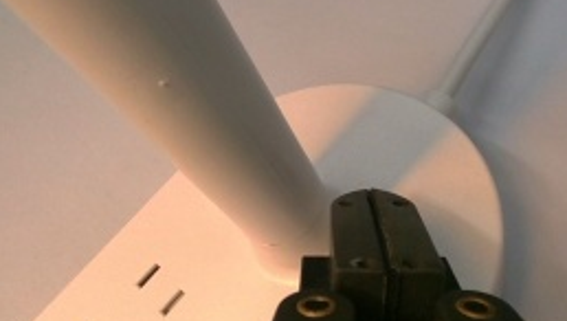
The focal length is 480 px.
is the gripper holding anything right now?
no, its jaws look closed with nothing visible between them.

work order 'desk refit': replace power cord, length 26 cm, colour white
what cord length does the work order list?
26 cm

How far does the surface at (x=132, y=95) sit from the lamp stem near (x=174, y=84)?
They're about 0.006 meters apart.

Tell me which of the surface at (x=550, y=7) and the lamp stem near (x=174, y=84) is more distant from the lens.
The surface at (x=550, y=7), by depth.

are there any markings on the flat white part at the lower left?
yes, there are two short dark slots side by side.

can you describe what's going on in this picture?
a thick white post rises at a slant from a white base with a rounded end, and a white cable runs off behind it. the dark gripper sits at the bottom of the view, and warm light falls on the left side while the right looks cooler and more shadowed.

